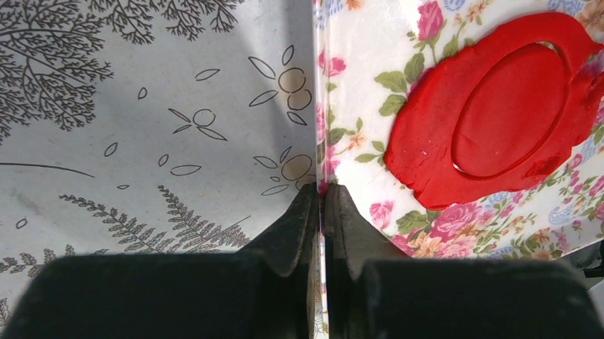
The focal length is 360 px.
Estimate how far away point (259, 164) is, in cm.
13.5
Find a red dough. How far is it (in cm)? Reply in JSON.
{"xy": [496, 117], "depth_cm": 16.1}
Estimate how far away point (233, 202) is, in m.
0.14
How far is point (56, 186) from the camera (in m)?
0.11
